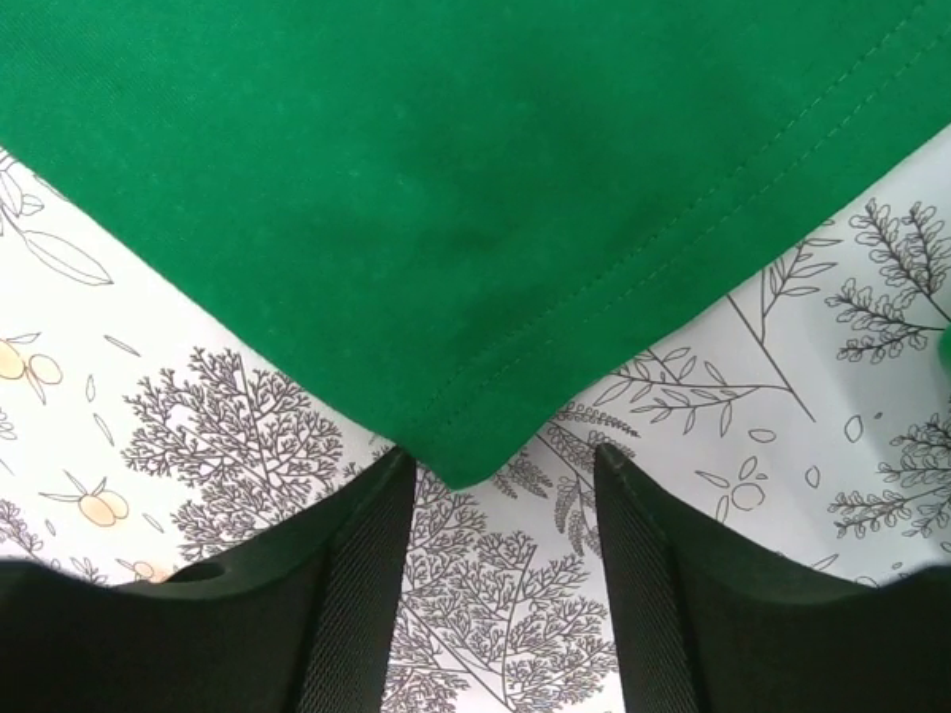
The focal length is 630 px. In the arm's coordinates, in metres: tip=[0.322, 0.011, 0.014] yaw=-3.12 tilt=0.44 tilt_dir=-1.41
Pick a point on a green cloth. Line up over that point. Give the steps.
Green cloth: at (446, 200)
Spot straight below the gripper: (503, 448)
Offset right in the image: about -0.011 m
Offset up in the image: about 0.058 m
Image right, in the arm's axes = (cos(yaw), sin(yaw)) = (cos(-3.12), sin(-3.12)) = (-1.000, -0.022)
Image up, in the arm's axes = (-sin(yaw), cos(yaw)) = (0.022, -1.000)
Move = offset right * image right + offset up * image up = -0.011 * (-1.000, -0.022) + 0.058 * (0.022, -1.000) = (0.012, -0.058) m
Target = tip + move = (0.322, 0.011) + (0.012, -0.058) = (0.334, -0.047) m
Length of the move = sqrt(0.012^2 + (-0.058)^2) = 0.059 m
Already lined up (within 0.02 m)? 0.059 >= 0.02, so no
